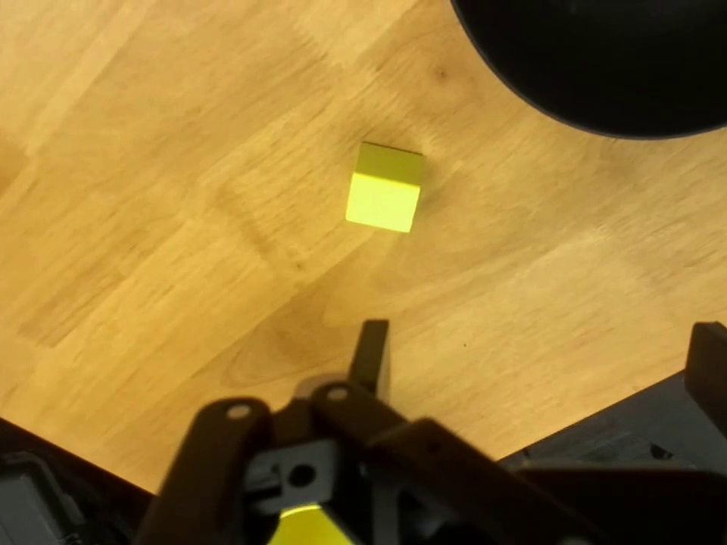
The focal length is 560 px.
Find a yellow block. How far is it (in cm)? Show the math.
Location: (388, 172)
Edge pixels: (377, 226), (393, 149)
Apparent size = √((393 - 377)² + (226 - 149)²) = 79 px
Physical size ≈ 4.2 cm
Depth = focal length · physical size / apparent size = 560 · 4.2 / 79 = 29.8 cm
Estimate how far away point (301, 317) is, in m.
0.37
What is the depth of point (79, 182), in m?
0.31
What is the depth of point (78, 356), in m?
0.39
